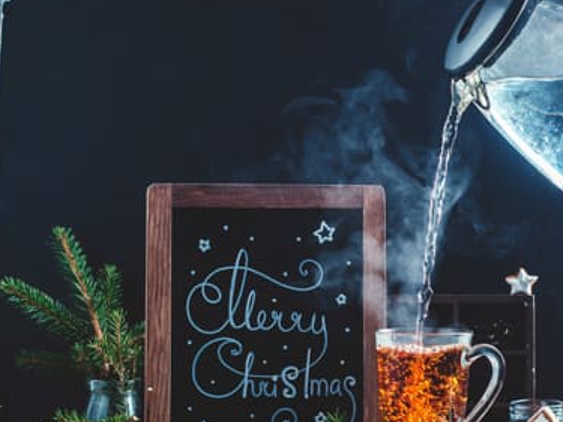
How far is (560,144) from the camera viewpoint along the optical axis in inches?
43.2

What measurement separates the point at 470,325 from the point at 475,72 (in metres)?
0.62

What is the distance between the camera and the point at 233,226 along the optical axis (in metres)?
1.28

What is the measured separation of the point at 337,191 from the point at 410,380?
0.92ft

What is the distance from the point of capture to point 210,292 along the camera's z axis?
4.12ft

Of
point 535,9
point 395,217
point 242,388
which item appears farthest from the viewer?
point 395,217

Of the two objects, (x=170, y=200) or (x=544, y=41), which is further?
(x=170, y=200)

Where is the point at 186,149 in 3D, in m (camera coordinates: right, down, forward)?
(-0.16, -0.10, 1.63)

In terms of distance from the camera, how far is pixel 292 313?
50.4 inches

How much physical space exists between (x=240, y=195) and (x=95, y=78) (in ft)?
1.62

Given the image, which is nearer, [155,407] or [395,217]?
[155,407]

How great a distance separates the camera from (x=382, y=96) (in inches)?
63.1

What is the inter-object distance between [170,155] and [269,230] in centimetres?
40

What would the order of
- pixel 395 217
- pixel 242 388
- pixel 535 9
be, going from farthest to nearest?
pixel 395 217 → pixel 242 388 → pixel 535 9

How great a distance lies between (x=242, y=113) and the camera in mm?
1624

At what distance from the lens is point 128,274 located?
63.5 inches

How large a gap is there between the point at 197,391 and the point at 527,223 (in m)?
0.67

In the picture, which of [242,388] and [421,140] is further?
[421,140]

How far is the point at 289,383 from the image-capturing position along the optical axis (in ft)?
4.13

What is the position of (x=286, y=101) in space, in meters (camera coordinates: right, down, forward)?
(0.01, -0.19, 1.62)

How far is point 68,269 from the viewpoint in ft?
5.20

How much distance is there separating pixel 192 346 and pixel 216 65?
1.90ft

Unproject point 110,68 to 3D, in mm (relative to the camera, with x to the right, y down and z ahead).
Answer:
(-291, -243, 1644)
